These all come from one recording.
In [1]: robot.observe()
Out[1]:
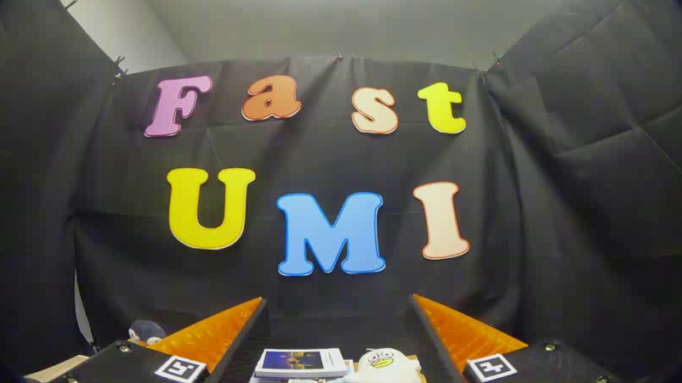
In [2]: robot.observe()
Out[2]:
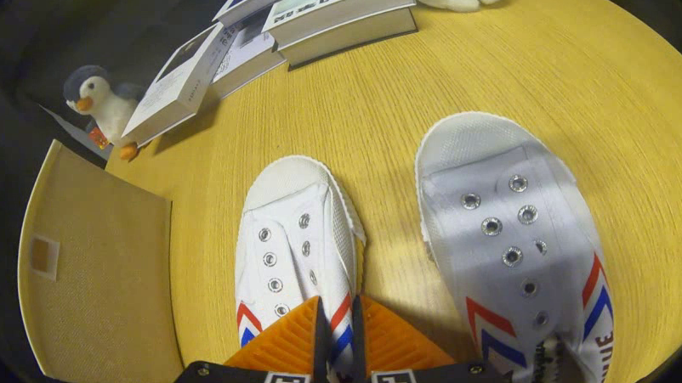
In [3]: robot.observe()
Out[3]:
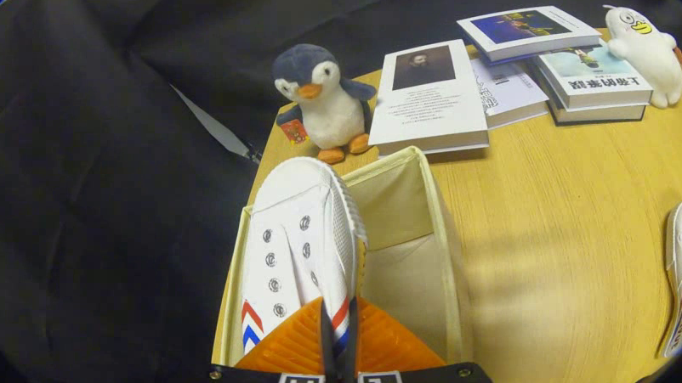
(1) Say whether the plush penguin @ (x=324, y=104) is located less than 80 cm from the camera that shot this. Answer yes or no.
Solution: yes
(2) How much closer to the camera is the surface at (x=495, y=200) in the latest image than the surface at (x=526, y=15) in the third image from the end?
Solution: 140.4 cm
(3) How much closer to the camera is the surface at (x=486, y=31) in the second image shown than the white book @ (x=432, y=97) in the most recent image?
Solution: 16.6 cm
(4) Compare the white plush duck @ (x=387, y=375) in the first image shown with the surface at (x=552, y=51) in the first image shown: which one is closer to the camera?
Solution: the white plush duck @ (x=387, y=375) in the first image shown
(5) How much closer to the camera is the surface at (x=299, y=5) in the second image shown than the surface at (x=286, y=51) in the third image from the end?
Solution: 236.4 cm
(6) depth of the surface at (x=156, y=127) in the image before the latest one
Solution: roughly 32.4 cm
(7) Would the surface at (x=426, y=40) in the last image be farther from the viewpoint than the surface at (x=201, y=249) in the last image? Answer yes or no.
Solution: no
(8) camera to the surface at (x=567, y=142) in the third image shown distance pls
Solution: roughly 29.4 cm
